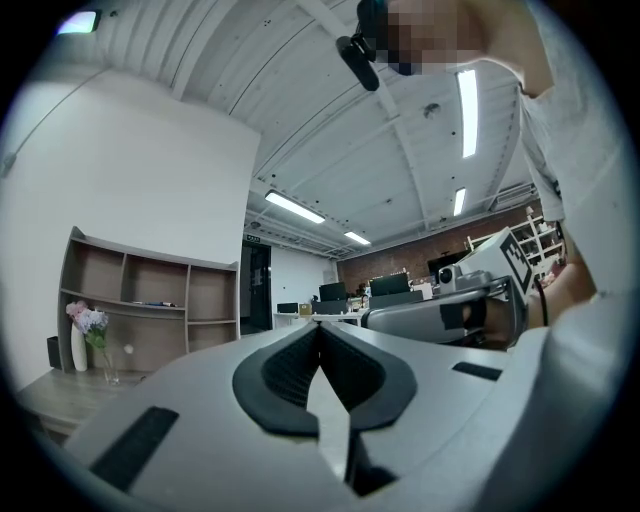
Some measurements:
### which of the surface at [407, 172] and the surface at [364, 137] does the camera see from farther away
The surface at [407, 172]

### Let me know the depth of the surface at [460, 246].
11.4 ft

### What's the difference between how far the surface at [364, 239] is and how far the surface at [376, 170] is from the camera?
6.6 ft

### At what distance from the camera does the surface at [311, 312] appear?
9.7 ft

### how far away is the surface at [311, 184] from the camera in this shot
7.9 ft

